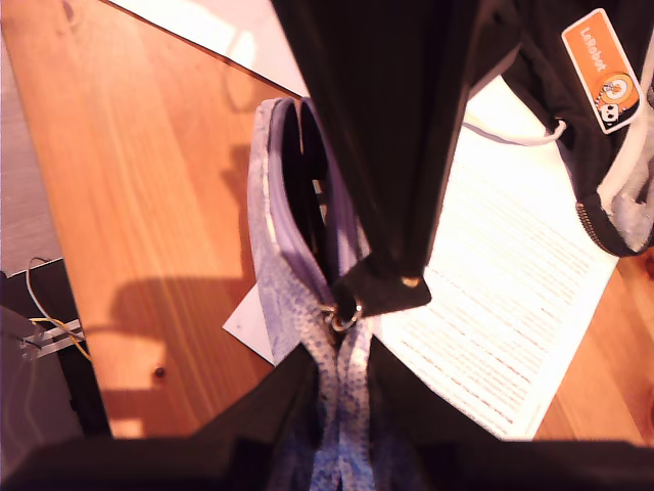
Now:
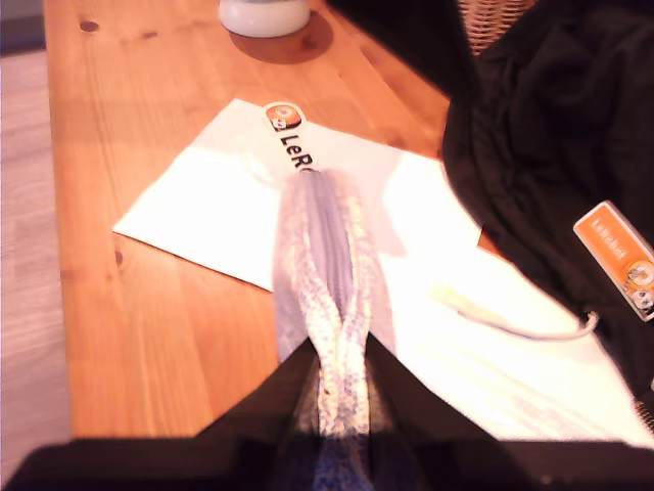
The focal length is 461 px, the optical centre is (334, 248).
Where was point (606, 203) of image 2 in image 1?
[599, 11]
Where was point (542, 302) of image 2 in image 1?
[517, 107]
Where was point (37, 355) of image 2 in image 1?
out of view
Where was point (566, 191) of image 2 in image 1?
out of view
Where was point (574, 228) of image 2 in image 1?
[563, 35]
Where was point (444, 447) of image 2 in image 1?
on the gripper
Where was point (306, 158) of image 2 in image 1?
out of view
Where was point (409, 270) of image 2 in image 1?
hidden
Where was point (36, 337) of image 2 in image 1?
out of view
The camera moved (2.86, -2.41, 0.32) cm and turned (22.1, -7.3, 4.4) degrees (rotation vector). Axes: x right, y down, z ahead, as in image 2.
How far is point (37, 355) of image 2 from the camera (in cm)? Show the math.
Same point in image 1: out of view, so can't triangulate
Depth ≈ 33.4 cm
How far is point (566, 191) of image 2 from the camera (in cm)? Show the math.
Same point in image 1: out of view, so can't triangulate
Depth ≈ 44.3 cm
